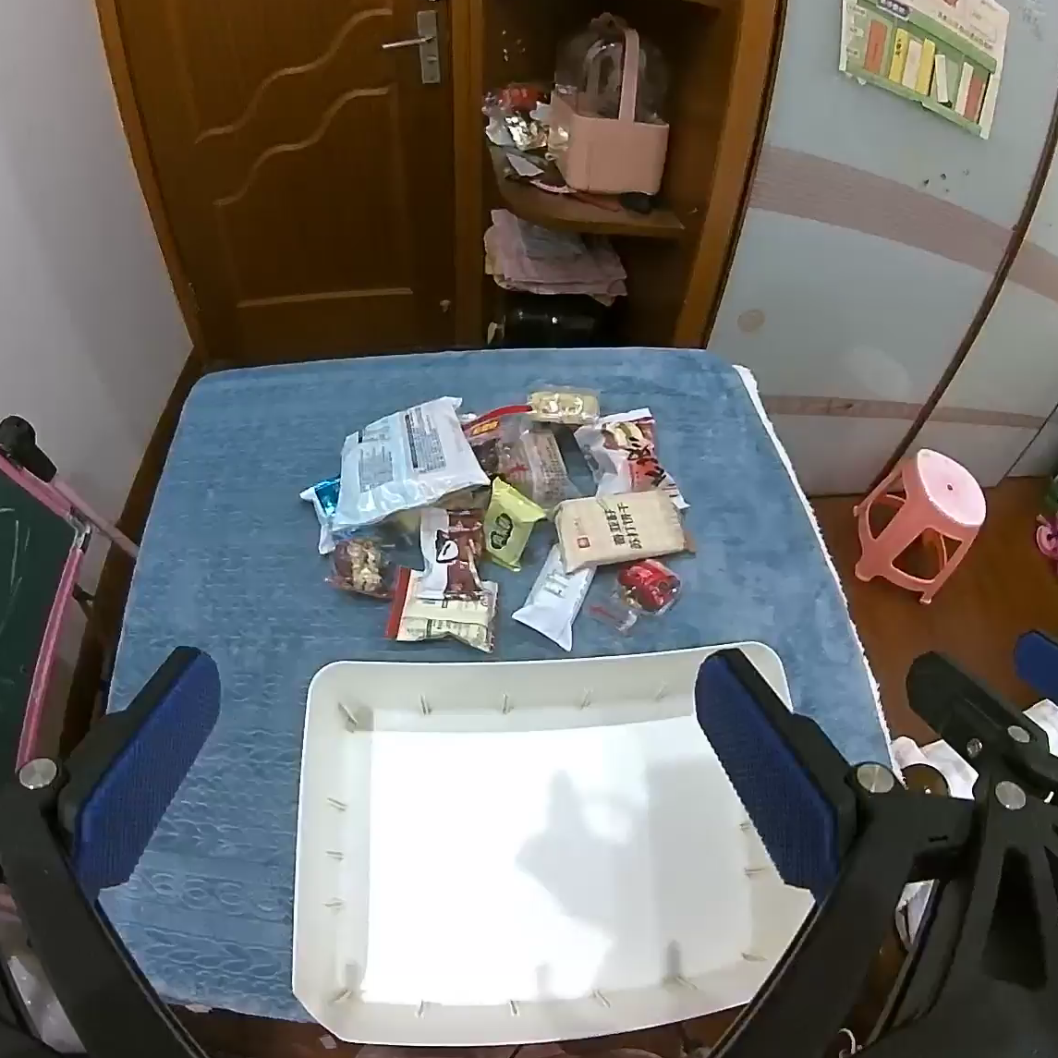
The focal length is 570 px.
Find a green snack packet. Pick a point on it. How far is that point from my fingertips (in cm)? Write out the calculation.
Where the fingertips would meet: at (448, 645), depth ≈ 13.1 cm
Green snack packet: at (513, 534), depth ≈ 40.5 cm
Forward = object depth − fingertip depth = 40.5 − 13.1 = 27.4 cm
Right of the fingertips ≈ 4.6 cm
Down from the fingertips ≈ -0.8 cm
Straight-line distance = √(forward² + right² + down²) = √(27.4² + 4.6² + (-0.8)²) = 27.8 cm
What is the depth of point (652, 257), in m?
0.856
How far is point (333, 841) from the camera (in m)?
0.270
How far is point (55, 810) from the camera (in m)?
0.063
